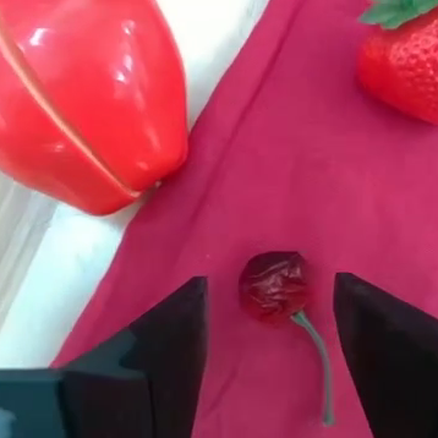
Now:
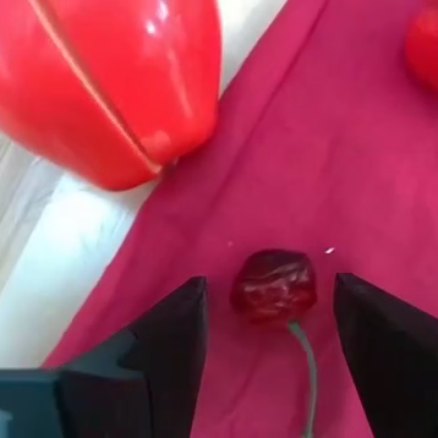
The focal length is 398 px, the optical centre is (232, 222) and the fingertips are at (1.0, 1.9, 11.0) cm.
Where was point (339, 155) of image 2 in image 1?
[306, 169]
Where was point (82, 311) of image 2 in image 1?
[81, 318]
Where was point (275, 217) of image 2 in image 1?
[250, 226]
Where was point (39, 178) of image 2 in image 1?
[39, 207]
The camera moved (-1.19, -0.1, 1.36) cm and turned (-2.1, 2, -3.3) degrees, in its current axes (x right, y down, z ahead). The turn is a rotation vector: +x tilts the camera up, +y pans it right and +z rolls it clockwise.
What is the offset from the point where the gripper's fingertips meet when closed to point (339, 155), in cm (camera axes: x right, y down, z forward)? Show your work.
In image 1: (306, 169)
Lens distortion: small
With the camera's turn undone = (306, 169) rotated by (2.1, -2, 3.3) degrees = (295, 158)
Parallax in x = 295 - 339 = -44 px
Pixels from centre = 295 - 232 = 63 px
Depth = (focal length * move right - pixels from centre * move ahead) / parallax = (398 * (-1.19) - 63 * 1.36) / (-44) = (-473.62 - 85.68) / (-44) = -559.3 / (-44) = 12.7 cm
Right of the camera = (x - centre x) * depth / focal length = (339 - 232) * 12.7 / 398 = 3.4 cm
Down from the camera = (y - centre y) * depth / focal length = (155 - 222) * 12.7 / 398 = -2.1 cm
Offset = (right, down, depth) - fingertips = (3.4, -2.1, 12.7) - (1.0, 1.9, 11.0) = (2.4, -4.0, 1.7) cm
Is that point where the fingertips would close? no
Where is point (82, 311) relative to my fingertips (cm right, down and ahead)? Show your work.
In image 1: (81, 318)
Lens distortion: small
With the camera's turn undone = (81, 318) rotated by (2.1, -2, 3.3) degrees = (61, 295)
Parallax in x = 61 - 82 = -21 px
Pixels from centre = 61 - 232 = -171 px
Depth = (focal length * move right - pixels from centre * move ahead) / parallax = (398 * (-1.19) - (-171) * 1.36) / (-21) = (-473.62 - (-232.56)) / (-21) = -241.06 / (-21) = 11.5 cm
Right of the camera = (x - centre x) * depth / focal length = (82 - 232) * 11.5 / 398 = -4.3 cm
Down from the camera = (y - centre y) * depth / focal length = (311 - 222) * 11.5 / 398 = 2.6 cm
Offset = (right, down, depth) - fingertips = (-4.3, 2.6, 11.5) - (1.0, 1.9, 11.0) = (-5.3, 0.7, 0.5) cm
Is that point where the fingertips would close? no
